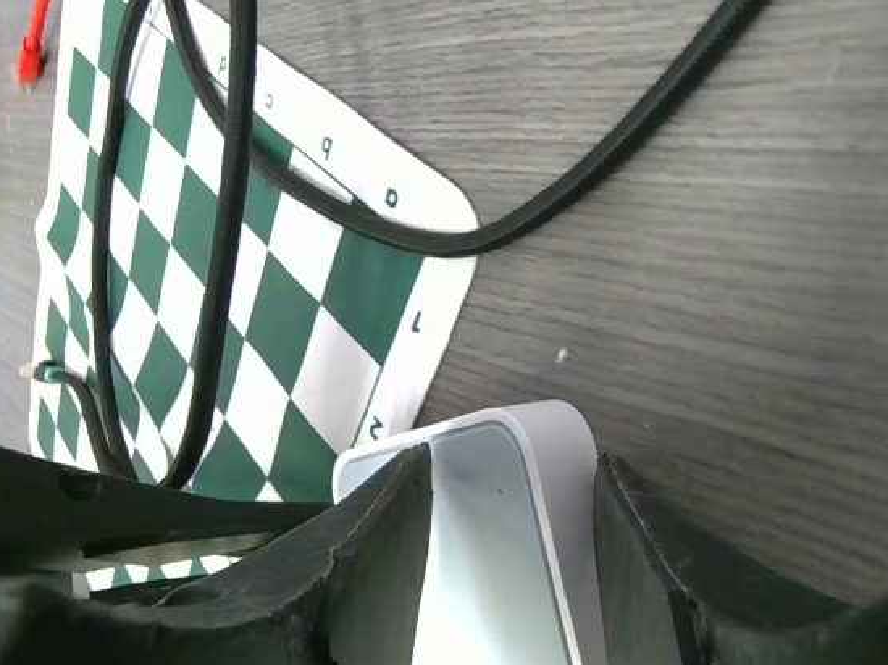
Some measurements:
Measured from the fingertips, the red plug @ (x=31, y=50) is 41.2 cm away.
